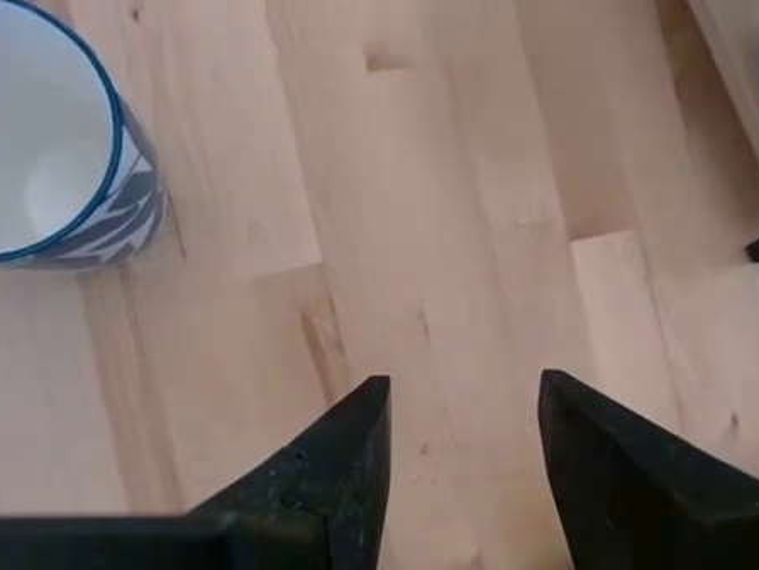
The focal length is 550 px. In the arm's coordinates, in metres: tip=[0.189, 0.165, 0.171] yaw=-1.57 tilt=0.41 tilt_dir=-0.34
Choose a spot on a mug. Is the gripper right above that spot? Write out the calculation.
Mug: at (19, 185)
Going straight down, the gripper lands at: (384, 350)
Error right in the image ≈ -0.179 m
Error up in the image ≈ 0.081 m
Image right, in the arm's axes = (cos(yaw), sin(yaw)) = (cos(-1.57), sin(-1.57)) = (0.001, -1.000)
Image up, in the arm's axes = (-sin(yaw), cos(yaw)) = (1.000, 0.001)
Move = error right · image right + error up · image up = -0.179 · (0.001, -1.000) + 0.081 · (1.000, 0.001) = (0.081, 0.179) m
New position = tip + move = (0.189, 0.165) + (0.081, 0.179) = (0.270, 0.344) m
Length of the move = √(0.081² + 0.179²) = 0.196 m
Lined up (within 0.02 m)? 0.196 ≥ 0.02, so no
